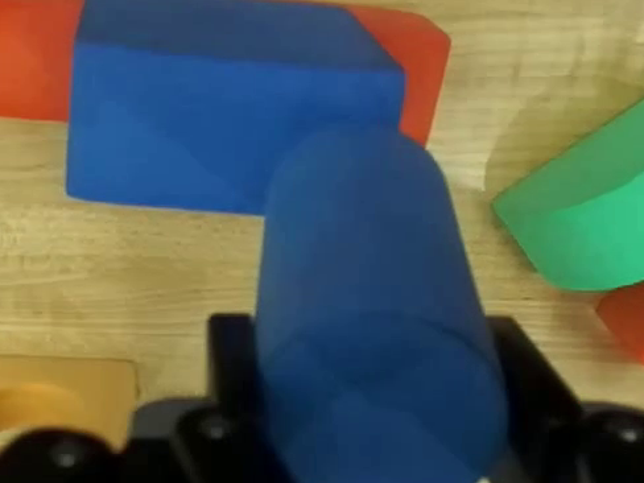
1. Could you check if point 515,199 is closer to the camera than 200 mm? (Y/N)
N
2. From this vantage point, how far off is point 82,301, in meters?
Estimated at 0.350 m.
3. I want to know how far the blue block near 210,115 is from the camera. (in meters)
Approximately 0.213 m.
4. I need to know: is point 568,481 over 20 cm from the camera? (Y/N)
N
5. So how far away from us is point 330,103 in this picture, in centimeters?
That's 21.6 cm.
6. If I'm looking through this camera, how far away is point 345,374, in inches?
Maybe 5.7 in.
